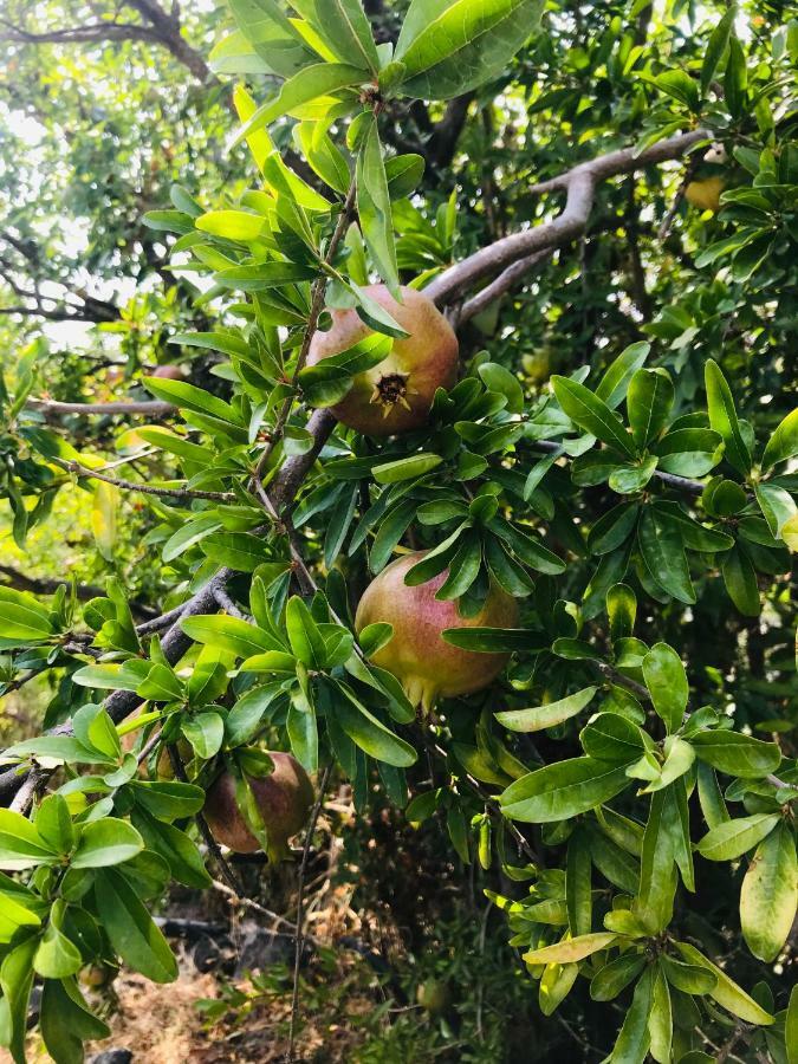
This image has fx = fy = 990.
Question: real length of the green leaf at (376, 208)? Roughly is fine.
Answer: It's 0.07 m long.

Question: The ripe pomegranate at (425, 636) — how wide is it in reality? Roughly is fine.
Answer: Probably around 0.08 m.

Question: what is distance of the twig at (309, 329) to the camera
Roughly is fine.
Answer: 0.44 m.

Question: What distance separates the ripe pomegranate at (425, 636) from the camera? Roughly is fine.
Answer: It's roughly 0.49 m from the lens.

